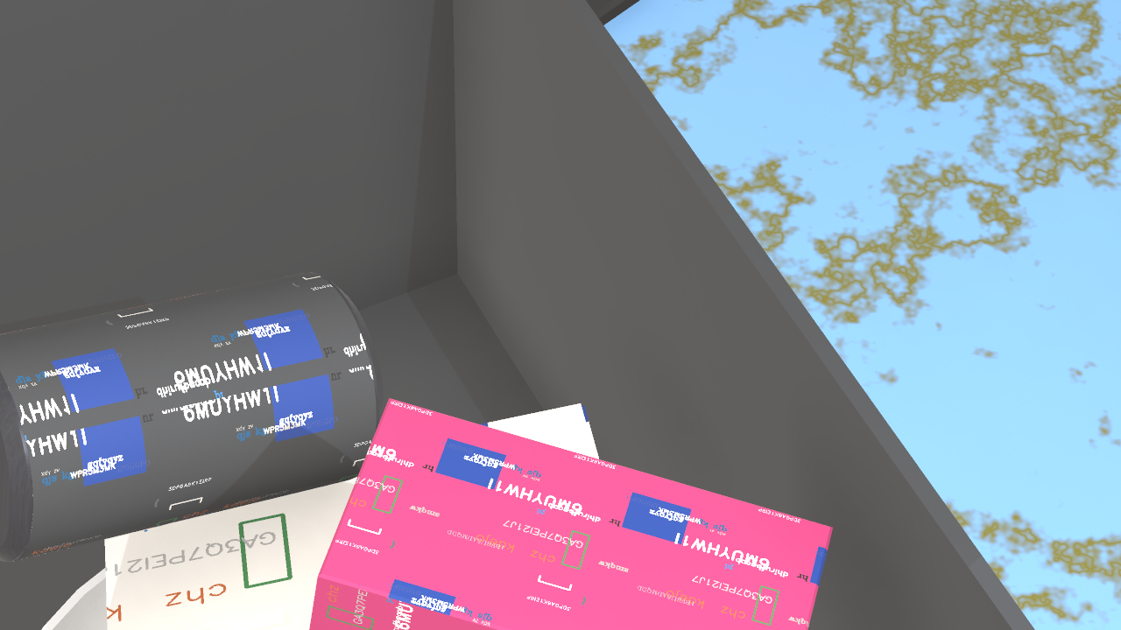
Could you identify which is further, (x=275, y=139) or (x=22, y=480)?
(x=275, y=139)

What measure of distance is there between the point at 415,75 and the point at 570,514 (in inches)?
10.21

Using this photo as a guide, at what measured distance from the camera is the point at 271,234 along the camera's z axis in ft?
3.601

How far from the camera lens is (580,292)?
103.9cm

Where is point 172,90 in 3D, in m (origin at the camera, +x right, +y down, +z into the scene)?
(-0.127, -0.073, 1.021)

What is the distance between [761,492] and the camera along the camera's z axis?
94.5 centimetres

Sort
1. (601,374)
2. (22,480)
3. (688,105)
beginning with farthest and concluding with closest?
1. (688,105)
2. (601,374)
3. (22,480)

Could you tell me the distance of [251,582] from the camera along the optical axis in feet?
3.091

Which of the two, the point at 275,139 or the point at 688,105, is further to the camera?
the point at 688,105

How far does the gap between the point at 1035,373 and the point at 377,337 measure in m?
0.241

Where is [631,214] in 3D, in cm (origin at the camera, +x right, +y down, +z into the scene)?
(2.2, -3.1, 96.5)

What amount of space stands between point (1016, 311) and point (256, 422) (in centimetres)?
35.2

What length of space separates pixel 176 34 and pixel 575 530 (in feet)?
0.808

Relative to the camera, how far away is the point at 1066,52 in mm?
1246

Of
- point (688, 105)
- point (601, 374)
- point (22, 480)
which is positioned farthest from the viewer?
point (688, 105)

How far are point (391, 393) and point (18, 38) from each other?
22.1 cm

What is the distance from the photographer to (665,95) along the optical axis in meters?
1.228

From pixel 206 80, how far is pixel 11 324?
115 mm

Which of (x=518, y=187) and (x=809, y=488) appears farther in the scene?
(x=518, y=187)

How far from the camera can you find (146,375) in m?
0.911

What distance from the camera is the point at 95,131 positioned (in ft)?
3.341

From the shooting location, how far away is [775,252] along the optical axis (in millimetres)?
1178

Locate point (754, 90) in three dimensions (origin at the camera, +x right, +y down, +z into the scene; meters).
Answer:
(0.076, -0.088, 1.230)
